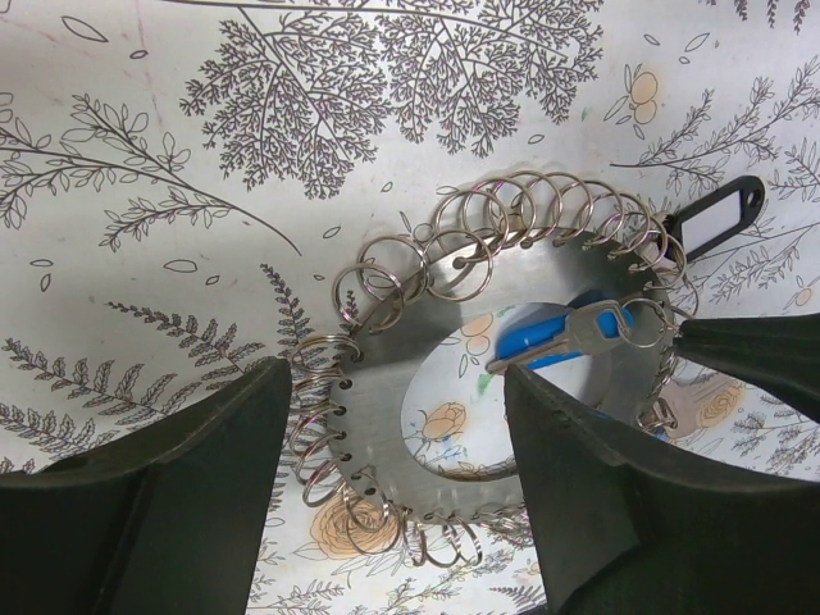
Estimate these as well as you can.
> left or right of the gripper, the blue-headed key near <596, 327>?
right
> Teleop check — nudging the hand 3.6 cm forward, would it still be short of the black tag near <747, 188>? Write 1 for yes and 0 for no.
1
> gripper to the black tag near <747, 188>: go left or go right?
right
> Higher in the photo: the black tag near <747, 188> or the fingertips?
the black tag near <747, 188>
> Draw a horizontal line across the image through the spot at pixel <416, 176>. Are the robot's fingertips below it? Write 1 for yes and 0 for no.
1
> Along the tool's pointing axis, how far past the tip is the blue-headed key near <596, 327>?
approximately 3 cm
